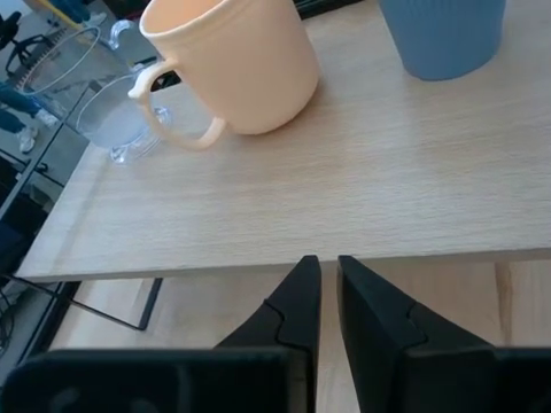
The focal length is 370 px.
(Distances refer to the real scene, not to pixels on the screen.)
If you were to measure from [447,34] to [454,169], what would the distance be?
0.070 m

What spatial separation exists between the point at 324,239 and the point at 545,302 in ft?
0.607

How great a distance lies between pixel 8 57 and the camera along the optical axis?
394.0 centimetres

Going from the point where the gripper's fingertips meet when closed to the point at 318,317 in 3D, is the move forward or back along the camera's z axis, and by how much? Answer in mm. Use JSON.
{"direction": "back", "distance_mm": 38}

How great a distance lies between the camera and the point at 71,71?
265 mm

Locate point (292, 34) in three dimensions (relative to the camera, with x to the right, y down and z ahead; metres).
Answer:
(0.010, -0.099, 0.215)

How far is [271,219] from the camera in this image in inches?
8.40

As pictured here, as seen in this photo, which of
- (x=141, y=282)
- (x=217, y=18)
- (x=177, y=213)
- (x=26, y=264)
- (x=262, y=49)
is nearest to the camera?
(x=217, y=18)

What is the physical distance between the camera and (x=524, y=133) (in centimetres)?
17.0

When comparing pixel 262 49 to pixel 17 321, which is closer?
pixel 262 49

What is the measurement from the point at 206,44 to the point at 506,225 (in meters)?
0.167

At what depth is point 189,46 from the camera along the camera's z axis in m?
0.194

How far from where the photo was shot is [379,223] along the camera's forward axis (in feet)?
0.589

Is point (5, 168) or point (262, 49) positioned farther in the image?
point (5, 168)

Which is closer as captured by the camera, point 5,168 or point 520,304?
point 520,304

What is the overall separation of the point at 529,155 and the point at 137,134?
0.279 metres

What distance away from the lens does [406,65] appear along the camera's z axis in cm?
22.0

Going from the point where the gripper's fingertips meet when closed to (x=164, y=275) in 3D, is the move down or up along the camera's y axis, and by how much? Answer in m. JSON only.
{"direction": "down", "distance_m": 0.024}

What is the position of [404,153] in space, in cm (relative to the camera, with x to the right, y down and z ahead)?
(6.9, -2.9, 19.6)

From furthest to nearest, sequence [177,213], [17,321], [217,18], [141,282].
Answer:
[17,321] → [141,282] → [177,213] → [217,18]

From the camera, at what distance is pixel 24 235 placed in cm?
194.0

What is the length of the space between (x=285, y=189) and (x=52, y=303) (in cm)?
41.2

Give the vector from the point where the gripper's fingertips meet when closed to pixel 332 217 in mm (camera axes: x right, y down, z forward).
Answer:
(14, -14, 86)

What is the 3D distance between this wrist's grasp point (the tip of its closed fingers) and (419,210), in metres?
0.085

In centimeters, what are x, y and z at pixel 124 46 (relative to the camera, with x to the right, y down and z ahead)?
(-11.5, -12.2, 28.9)

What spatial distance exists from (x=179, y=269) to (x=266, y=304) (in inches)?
6.41

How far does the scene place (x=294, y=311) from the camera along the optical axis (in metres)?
0.071
